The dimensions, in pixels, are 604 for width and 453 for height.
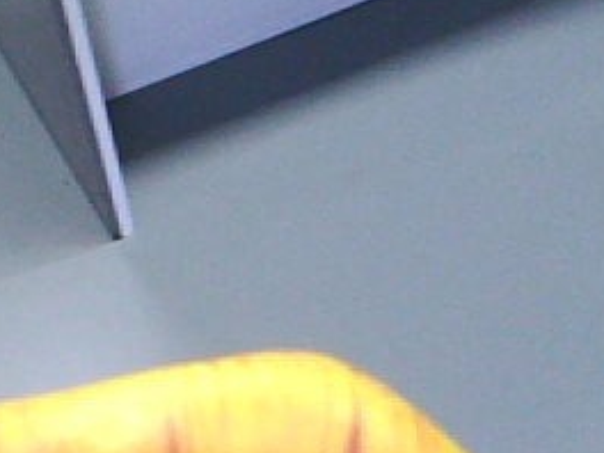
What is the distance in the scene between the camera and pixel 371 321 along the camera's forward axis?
150.6 centimetres

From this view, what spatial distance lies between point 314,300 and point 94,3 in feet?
1.972

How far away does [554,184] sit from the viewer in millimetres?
1664

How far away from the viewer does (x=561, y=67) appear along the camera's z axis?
1.846m

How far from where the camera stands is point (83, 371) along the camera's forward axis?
1467 millimetres

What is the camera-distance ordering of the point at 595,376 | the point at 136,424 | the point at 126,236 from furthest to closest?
the point at 126,236
the point at 595,376
the point at 136,424

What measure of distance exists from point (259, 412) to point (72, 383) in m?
1.407

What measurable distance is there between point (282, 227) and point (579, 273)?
40.6 cm

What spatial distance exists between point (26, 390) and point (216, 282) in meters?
0.304

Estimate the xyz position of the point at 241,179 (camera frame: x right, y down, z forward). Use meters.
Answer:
(-0.092, -0.071, 1.714)

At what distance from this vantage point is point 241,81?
1886 mm

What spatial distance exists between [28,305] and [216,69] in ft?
1.865

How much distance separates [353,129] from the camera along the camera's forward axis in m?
1.780

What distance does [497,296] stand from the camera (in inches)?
60.00

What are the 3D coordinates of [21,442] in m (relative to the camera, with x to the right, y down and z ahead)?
(-0.022, 0.017, 0.088)

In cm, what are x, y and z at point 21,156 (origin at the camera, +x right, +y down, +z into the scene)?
(-44.8, -11.3, 177.9)

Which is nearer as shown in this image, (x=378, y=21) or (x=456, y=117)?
(x=456, y=117)

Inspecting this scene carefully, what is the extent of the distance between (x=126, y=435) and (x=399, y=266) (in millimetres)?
1493

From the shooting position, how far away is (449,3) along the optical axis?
1990 mm

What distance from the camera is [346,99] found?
1.830m

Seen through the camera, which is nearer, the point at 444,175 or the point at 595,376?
the point at 595,376

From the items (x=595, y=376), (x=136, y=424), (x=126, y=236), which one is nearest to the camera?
(x=136, y=424)

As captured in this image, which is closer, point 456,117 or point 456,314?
point 456,314
